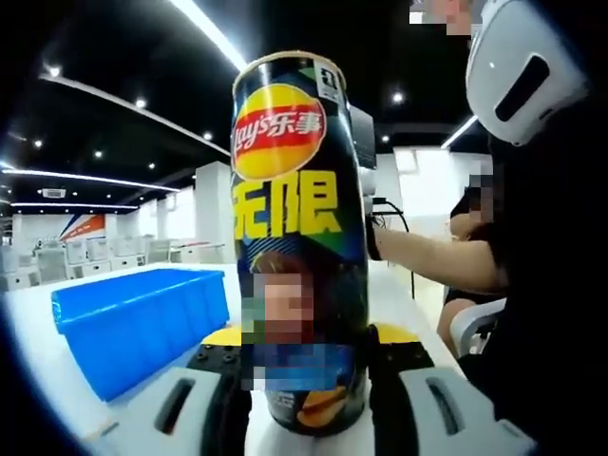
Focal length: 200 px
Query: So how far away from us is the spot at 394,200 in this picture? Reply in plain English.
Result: Depth: 4.540m.
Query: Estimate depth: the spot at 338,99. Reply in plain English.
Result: Roughly 0.078m.
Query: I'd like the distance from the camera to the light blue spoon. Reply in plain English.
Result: I can't find the light blue spoon in this picture.
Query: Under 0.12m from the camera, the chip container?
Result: yes
